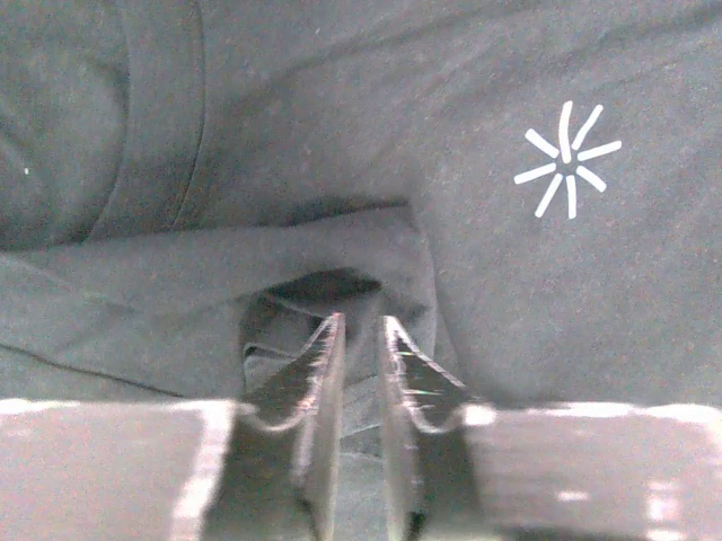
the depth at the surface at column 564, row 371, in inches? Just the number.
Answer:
9.2
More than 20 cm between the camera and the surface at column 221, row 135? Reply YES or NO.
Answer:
NO
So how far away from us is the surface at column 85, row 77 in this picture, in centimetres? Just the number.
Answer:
13.4
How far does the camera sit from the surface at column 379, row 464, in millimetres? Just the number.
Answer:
214
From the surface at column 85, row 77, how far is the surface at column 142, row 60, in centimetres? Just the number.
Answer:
1.8
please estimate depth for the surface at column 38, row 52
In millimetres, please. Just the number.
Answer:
130
